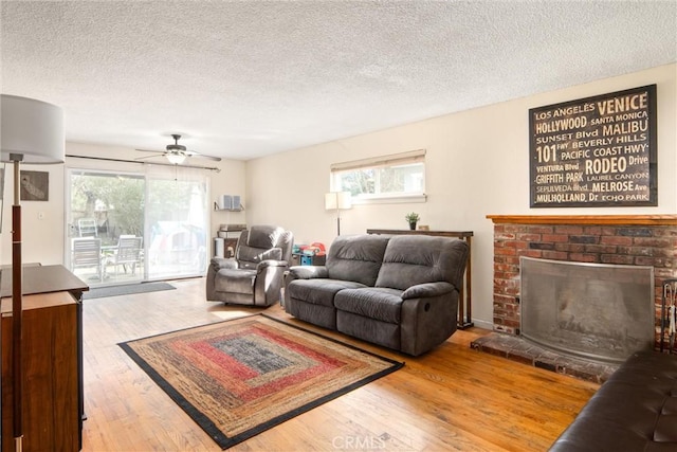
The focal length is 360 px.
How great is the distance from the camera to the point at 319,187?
225 inches

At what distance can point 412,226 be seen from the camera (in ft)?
13.6

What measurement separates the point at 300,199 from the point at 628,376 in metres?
4.87

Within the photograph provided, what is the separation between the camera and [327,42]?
2.39 m

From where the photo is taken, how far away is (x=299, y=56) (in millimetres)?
2592

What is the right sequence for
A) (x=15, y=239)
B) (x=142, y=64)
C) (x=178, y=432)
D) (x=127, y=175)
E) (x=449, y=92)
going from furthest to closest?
(x=127, y=175), (x=449, y=92), (x=142, y=64), (x=178, y=432), (x=15, y=239)

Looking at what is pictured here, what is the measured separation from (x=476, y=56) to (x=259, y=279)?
3.29 m

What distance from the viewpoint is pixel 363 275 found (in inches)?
153

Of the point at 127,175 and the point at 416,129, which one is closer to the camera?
the point at 416,129

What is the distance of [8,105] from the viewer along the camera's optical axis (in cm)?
142

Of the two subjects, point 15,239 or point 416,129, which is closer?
point 15,239

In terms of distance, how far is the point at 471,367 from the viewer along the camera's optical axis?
9.13ft

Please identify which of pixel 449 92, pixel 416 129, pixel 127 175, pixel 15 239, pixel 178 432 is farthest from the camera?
pixel 127 175

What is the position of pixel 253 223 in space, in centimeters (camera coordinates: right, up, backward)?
(-171, 4, -727)

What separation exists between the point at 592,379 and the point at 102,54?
416cm

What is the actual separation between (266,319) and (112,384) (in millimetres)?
1722

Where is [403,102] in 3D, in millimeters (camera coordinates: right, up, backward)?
(654, 1243, -3625)

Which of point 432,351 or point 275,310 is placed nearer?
point 432,351

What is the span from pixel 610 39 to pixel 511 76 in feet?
2.36

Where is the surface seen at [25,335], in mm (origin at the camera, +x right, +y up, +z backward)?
(-1377, -480, -1590)

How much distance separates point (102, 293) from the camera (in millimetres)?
5215

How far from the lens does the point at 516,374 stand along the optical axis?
2.68 metres

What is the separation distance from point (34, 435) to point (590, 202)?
396cm
